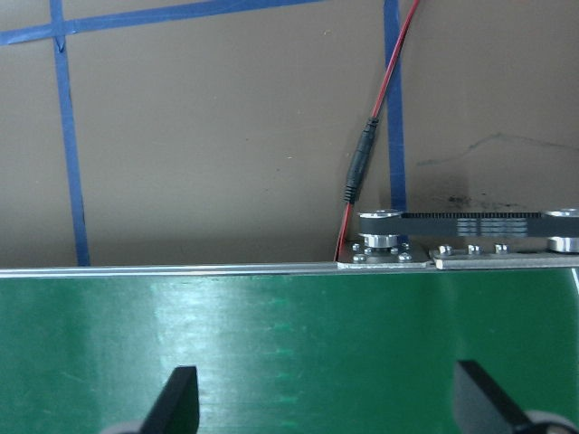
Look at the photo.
Tell me the distance from the camera to point (x=265, y=404). Round it. Tell me briefly.
Looks like 0.25 metres.

Which of point (x=91, y=63) or point (x=385, y=218) is the shorter distance from the camera? Tell me briefly.
point (x=385, y=218)

How far from point (x=90, y=274) is point (x=330, y=135)? Round it. Tell me briefly.
Looks like 0.18 metres.

